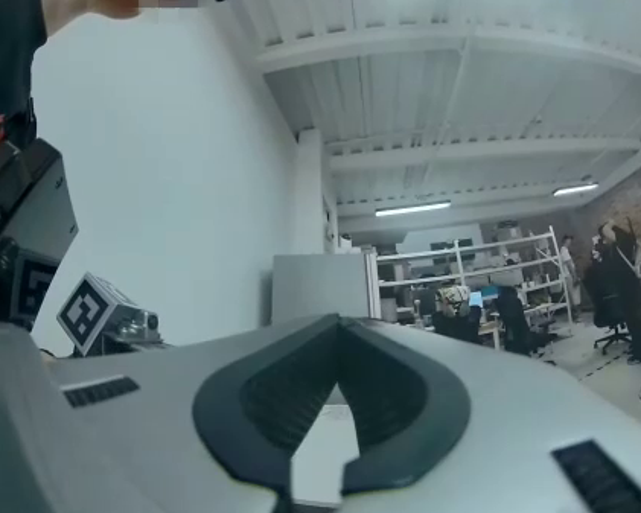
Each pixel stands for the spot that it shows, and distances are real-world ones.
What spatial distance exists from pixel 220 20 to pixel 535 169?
182.92 inches

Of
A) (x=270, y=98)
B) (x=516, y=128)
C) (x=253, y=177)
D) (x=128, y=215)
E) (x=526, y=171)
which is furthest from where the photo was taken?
(x=526, y=171)

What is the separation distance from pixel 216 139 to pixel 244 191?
316 millimetres

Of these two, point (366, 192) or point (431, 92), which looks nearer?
point (431, 92)

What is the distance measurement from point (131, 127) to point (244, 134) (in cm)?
72.6

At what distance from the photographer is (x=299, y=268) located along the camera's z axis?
120.8 centimetres

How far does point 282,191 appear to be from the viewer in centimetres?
170.0

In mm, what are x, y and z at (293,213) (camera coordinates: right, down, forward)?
(-234, -353, 1905)

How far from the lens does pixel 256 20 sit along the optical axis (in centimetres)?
100.0

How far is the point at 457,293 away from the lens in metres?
2.101

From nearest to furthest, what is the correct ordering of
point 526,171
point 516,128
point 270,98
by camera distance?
point 270,98 < point 516,128 < point 526,171

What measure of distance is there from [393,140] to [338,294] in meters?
1.990

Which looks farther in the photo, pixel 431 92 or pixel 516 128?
pixel 516 128

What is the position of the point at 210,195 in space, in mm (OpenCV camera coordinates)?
(-472, -243, 910)

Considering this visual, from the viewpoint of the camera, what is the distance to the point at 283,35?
3.686 ft

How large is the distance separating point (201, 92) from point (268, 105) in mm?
811

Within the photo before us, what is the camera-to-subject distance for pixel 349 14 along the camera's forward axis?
0.953 metres

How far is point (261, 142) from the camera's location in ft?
4.451

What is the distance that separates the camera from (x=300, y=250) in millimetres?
1888

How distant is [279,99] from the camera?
5.676ft

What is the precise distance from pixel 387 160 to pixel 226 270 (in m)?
2.206

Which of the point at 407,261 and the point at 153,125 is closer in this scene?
the point at 153,125

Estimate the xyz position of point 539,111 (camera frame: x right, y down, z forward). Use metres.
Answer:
(2.446, -1.452, 1.563)
